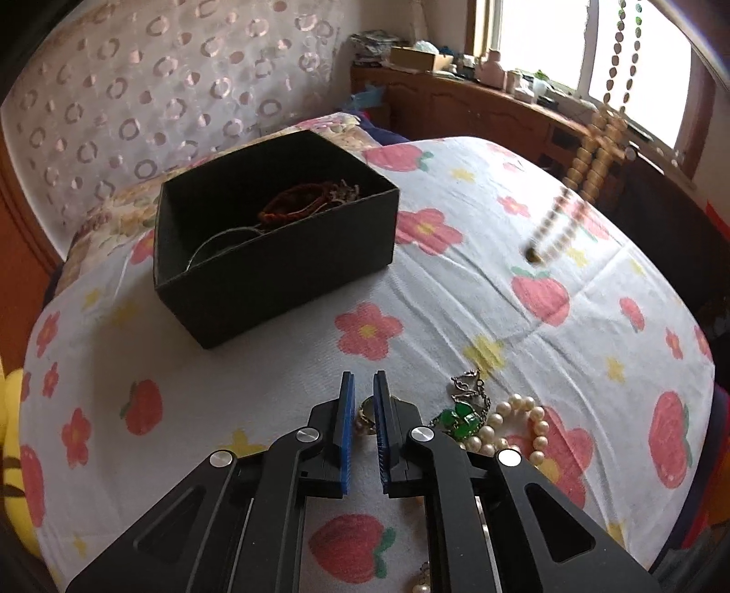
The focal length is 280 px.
distance from camera to the black box seen at 274,237? Round it.
=> Roughly 11 centimetres from the viewpoint.
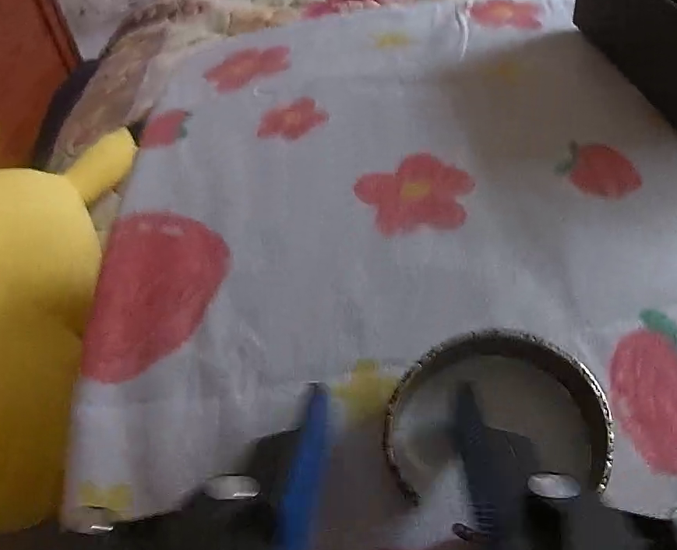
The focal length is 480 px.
distance from camera to point 602,37? Round it.
=> Roughly 22 centimetres from the viewpoint.
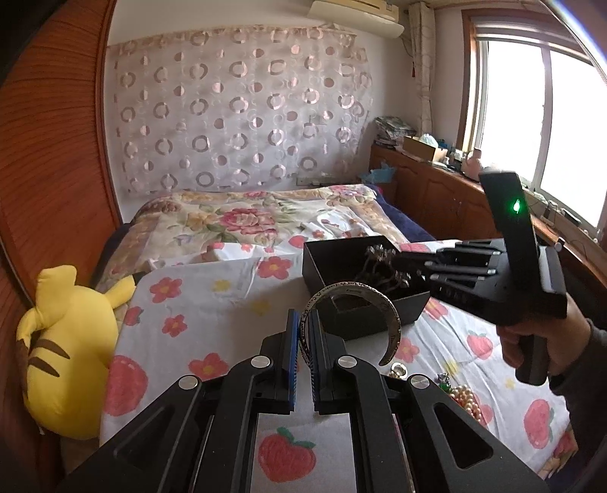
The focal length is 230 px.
distance from camera to the black jewelry box seen at 364,322? Round it.
=> Roughly 24 centimetres from the viewpoint.
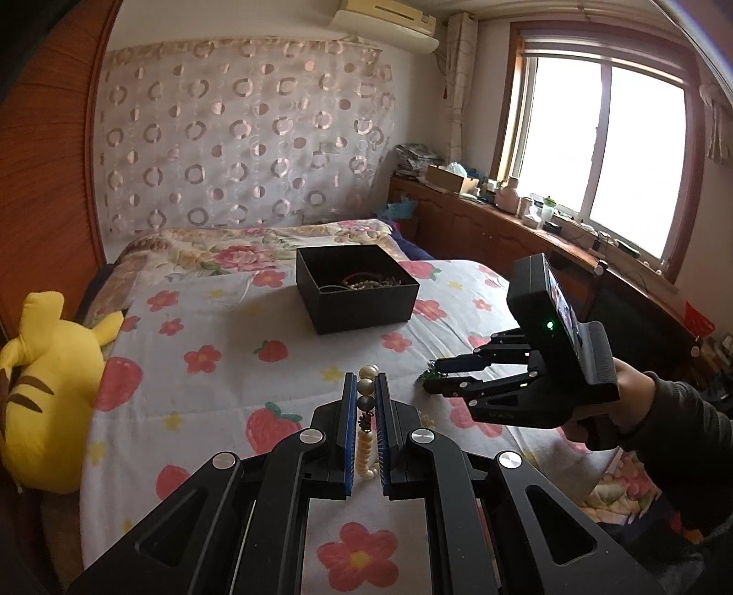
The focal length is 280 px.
distance from camera to the open black square cardboard box seen at 358,293? Round it.
=> Roughly 31 centimetres from the viewpoint.
